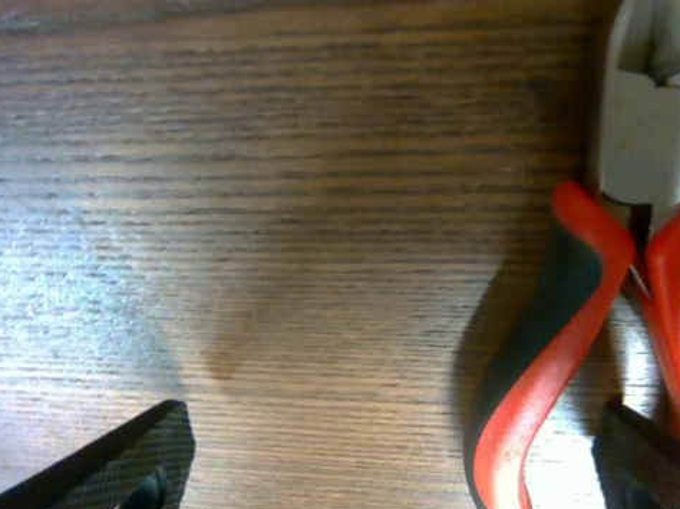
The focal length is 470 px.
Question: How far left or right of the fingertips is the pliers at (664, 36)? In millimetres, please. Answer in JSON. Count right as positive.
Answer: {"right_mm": 31}

